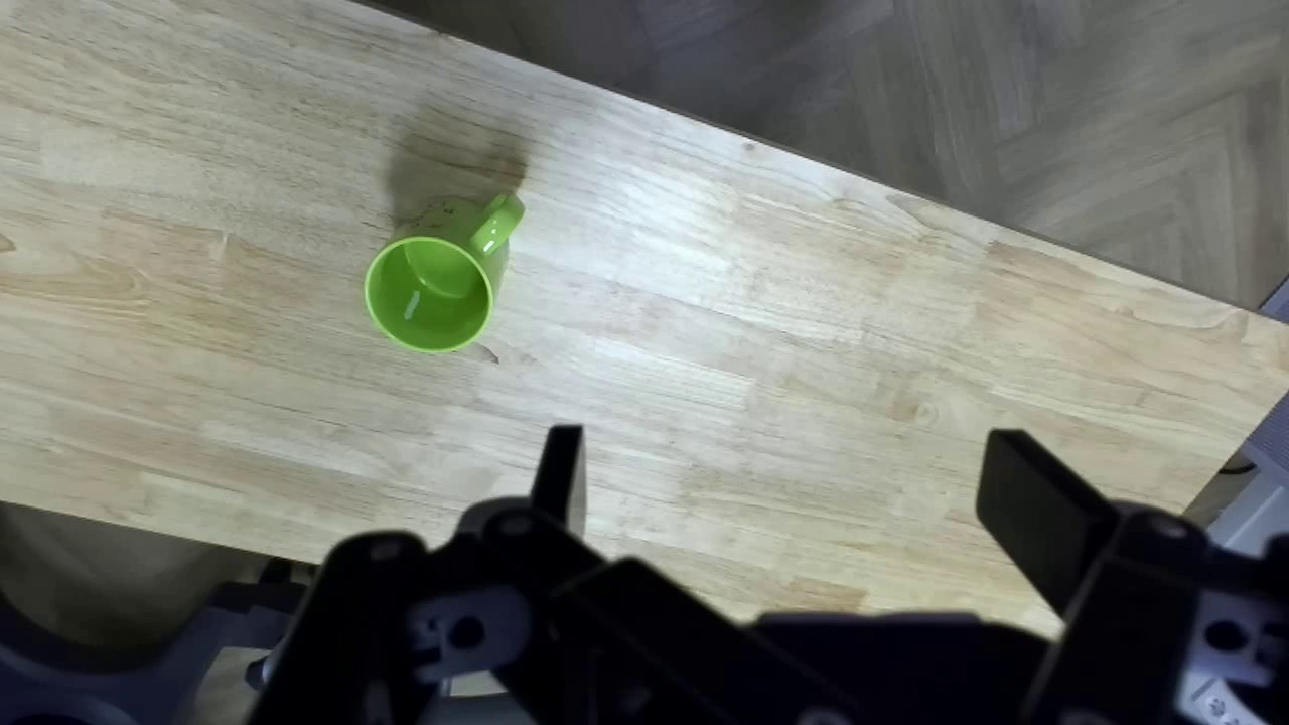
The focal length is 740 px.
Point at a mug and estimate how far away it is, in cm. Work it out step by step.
Location: (431, 285)
Edge pixels: (411, 349), (459, 199)
Apparent size = √((459 - 411)² + (349 - 199)²) = 157 px
Real size ≈ 11.4 cm
Distance from the camera = focal length · real size / apparent size = 740 · 11.4 / 157 = 53.7 cm
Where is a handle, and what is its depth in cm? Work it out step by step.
Location: (504, 212)
Edge pixels: (479, 251), (514, 196)
Apparent size = √((514 - 479)² + (251 - 196)²) = 65 px
Real size ≈ 4.6 cm
Distance from the camera = focal length · real size / apparent size = 740 · 4.6 / 65 = 52.4 cm
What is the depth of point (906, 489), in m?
0.717
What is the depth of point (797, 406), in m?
0.665
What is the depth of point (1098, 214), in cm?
130.8
